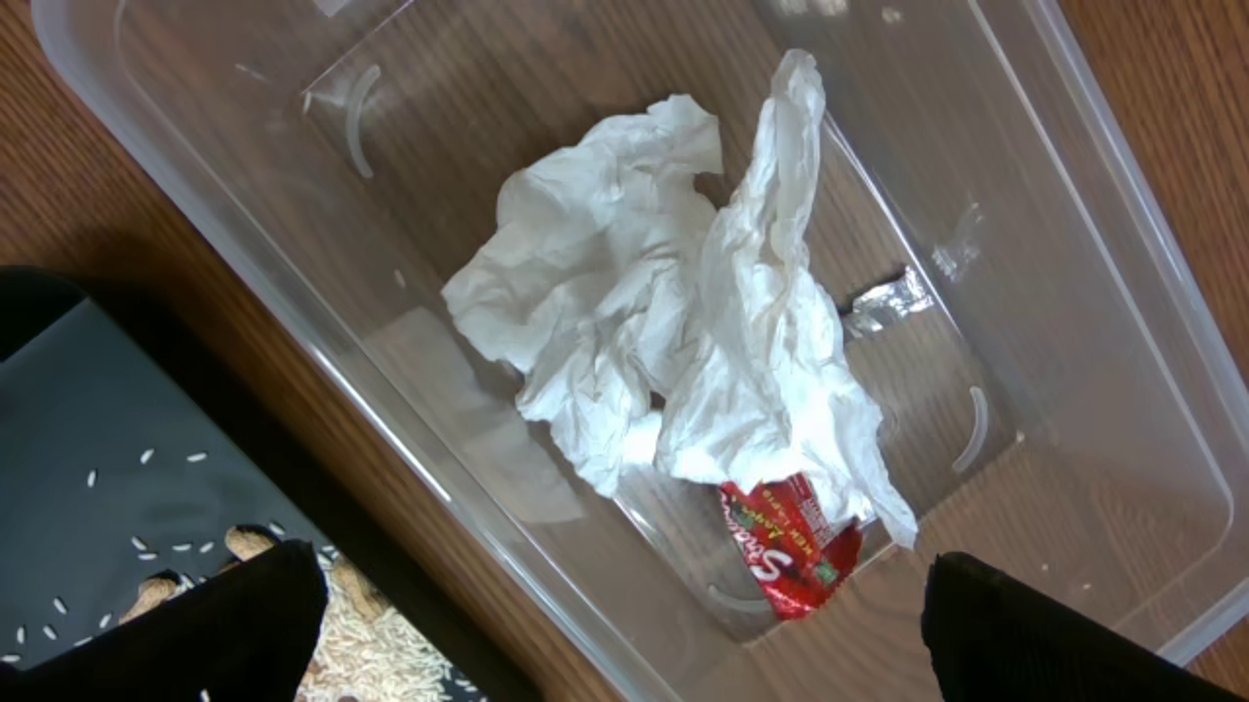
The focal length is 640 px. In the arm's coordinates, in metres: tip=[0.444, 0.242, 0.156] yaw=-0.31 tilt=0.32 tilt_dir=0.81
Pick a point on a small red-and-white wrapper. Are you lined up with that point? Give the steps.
Small red-and-white wrapper: pixel (791, 546)
Spot straight below the gripper: (572, 386)
Offset right in the picture ≈ 0.075 m
Offset up in the picture ≈ -0.055 m
Picture right, in the arm's axes = (cos(yaw), sin(yaw)) = (cos(-0.31), sin(-0.31)) = (0.952, -0.305)
Picture up, in the arm's axes = (-sin(yaw), cos(yaw)) = (0.305, 0.952)
Move = offset right · picture right + offset up · picture up = 0.075 · (0.952, -0.305) + (-0.055) · (0.305, 0.952) = (0.055, -0.075) m
Goal = tip + move = (0.444, 0.242) + (0.055, -0.075) = (0.499, 0.167) m
Length of the move = √(0.055² + (-0.075)²) = 0.093 m
Lined up (within 0.02 m)? 0.093 ≥ 0.02, so no
